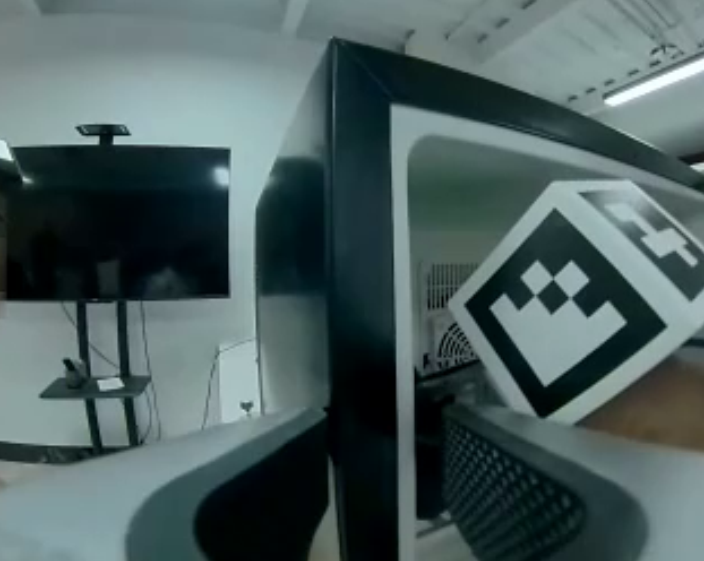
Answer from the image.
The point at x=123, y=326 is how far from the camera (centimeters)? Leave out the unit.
161.4
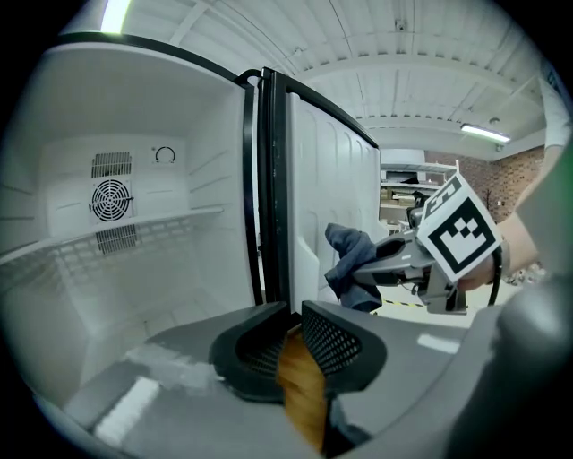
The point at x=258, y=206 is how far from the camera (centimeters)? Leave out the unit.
17.7
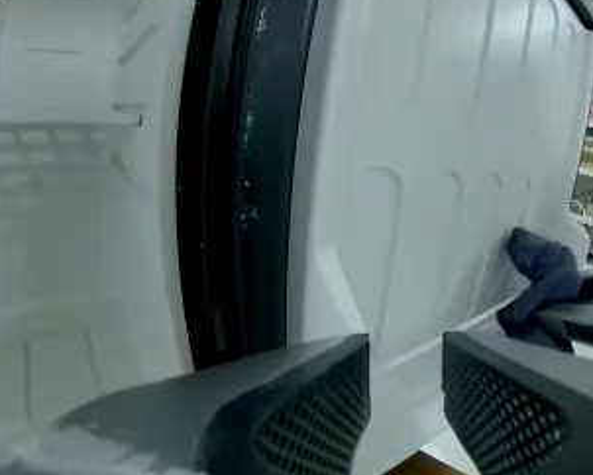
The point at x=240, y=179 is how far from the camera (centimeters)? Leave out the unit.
11.4
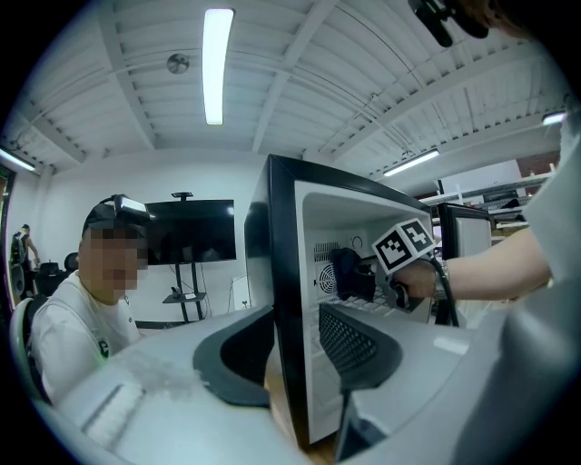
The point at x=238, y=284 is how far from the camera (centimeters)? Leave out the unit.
145.2
